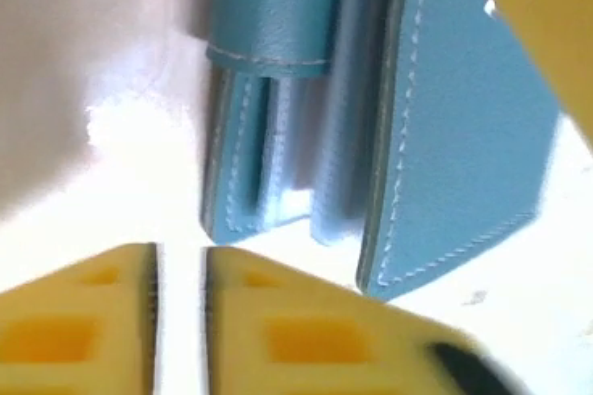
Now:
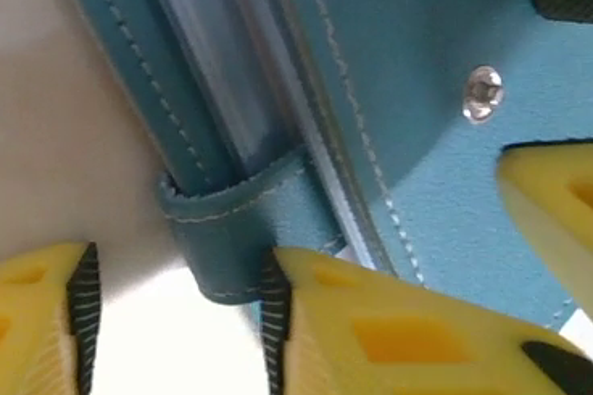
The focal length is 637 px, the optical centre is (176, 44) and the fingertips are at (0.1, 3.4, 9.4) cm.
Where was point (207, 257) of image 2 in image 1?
[230, 3]
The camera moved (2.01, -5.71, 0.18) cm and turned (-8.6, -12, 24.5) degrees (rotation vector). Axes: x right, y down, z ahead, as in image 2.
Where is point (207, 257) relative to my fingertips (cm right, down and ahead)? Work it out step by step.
In image 1: (230, 3)
Lens distortion: small
Corrected for the turn = (230, 3) rotated by (8.6, 12, -24.5) degrees = (323, -145)
Disparity in y = -145 - 257 = -402 px
Pixels from centre = -145 - 44 = -189 px
Depth = (focal length × move down - pixels from centre × move ahead) / disparity = (637 × (-5.71) - (-189) × 0.18) / (-402) = (-3637.27 - (-34.02)) / (-402) = -3603.25 / (-402) = 9.0 cm
Right of the camera = (x - centre x) × depth / focal length = (207 - 176) × 9.0 / 637 = 0.4 cm
Down from the camera = (y - centre y) × depth / focal length = (257 - 44) × 9.0 / 637 = 3.0 cm
From the fingertips = (right, down, depth) - fingertips = (0.4, 3.0, 9.0) - (0.1, 3.4, 9.4) = (0.3, -0.4, -0.4) cm
Between the fingers? yes
